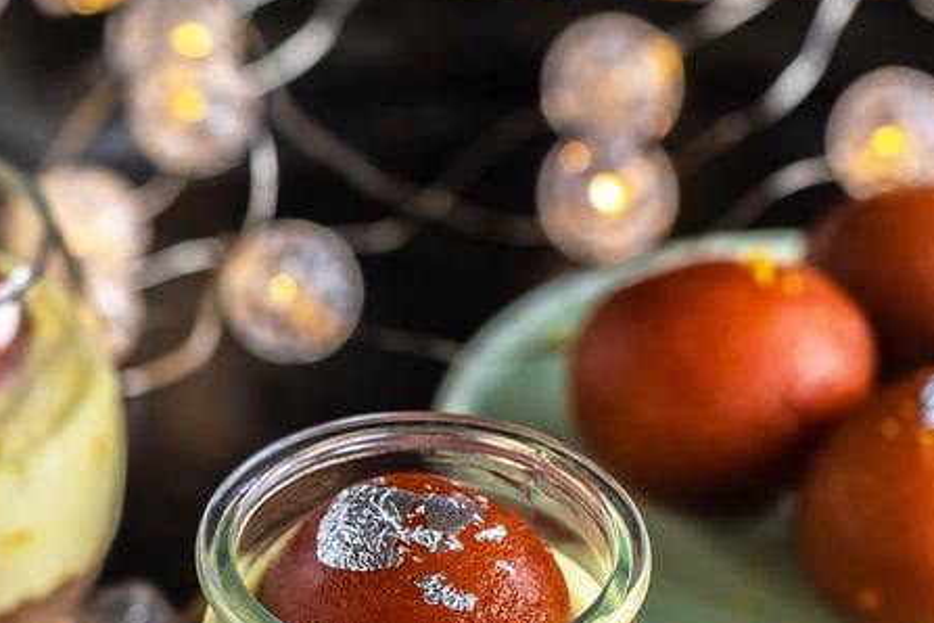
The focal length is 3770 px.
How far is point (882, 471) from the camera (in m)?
0.598
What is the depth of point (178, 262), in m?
0.718
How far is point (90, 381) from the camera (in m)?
0.606
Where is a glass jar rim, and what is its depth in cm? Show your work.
Location: (410, 440)
Edges: (197, 536), (648, 569)
Size in the image = √((648 - 197)² + (569 - 536)²) = 452 px
Physical size ≈ 6.1 cm
Distance = focal length · physical size / size in the image = 3770 · 6.1 / 452 = 50.9 cm
